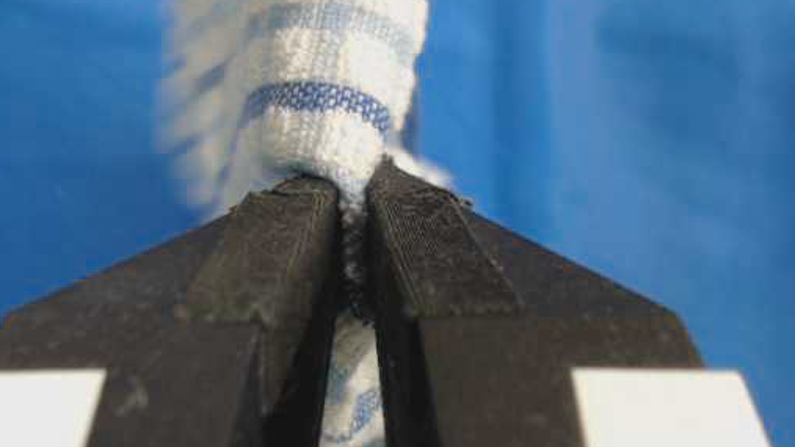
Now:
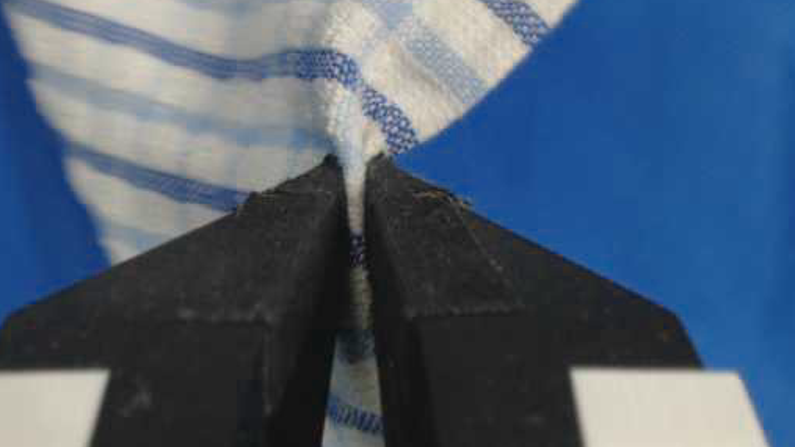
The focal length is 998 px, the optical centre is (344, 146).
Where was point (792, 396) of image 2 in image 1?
out of view
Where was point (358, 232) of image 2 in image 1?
moved
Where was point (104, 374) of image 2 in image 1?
on the gripper
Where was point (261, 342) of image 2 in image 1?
on the gripper
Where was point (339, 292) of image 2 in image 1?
on the gripper
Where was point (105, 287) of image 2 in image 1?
on the gripper
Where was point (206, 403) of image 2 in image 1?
on the gripper
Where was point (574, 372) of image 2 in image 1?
on the gripper
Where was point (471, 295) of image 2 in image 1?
on the gripper
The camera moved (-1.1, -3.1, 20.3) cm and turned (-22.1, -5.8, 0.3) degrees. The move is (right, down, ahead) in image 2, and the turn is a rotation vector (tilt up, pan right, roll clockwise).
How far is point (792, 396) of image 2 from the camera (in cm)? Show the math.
Match in image 1: out of view, so can't triangulate
Estimated depth: about 23.4 cm
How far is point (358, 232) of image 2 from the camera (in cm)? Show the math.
Match in image 1: it moved, so can't triangulate
Estimated depth: about 14.2 cm
